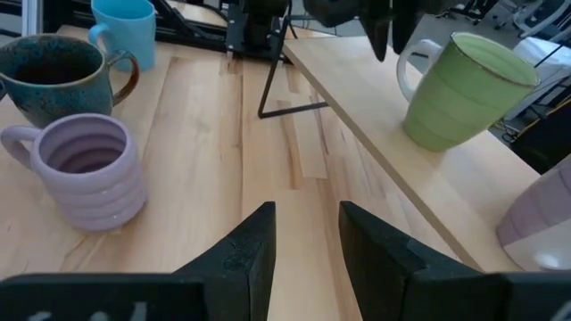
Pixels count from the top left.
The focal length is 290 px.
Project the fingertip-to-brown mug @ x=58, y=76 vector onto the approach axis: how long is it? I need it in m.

0.28m more.

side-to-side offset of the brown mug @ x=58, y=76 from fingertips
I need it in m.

0.30m left or so.

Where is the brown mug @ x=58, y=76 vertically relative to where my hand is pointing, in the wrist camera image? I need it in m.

Jog 0.03m up.

